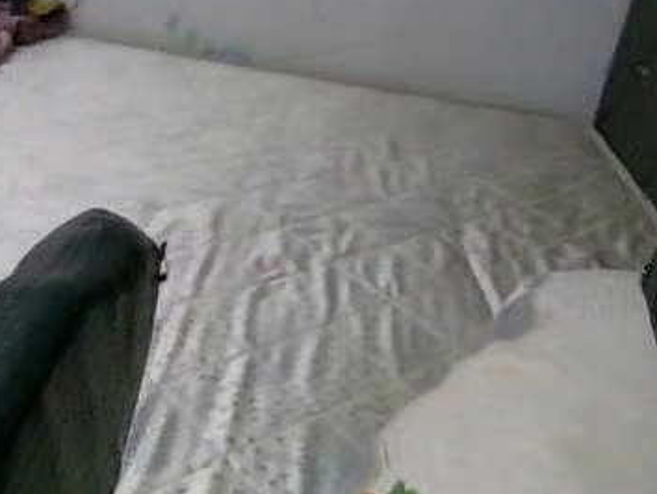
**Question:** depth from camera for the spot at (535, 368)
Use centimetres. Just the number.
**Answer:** 51.1

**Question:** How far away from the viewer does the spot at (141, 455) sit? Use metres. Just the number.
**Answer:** 0.585

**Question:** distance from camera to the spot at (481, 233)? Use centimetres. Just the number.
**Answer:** 97.6

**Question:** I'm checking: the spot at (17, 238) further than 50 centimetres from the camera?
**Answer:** Yes.

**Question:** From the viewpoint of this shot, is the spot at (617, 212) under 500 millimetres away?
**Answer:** No.

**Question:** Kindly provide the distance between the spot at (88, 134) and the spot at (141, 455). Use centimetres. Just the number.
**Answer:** 58.4

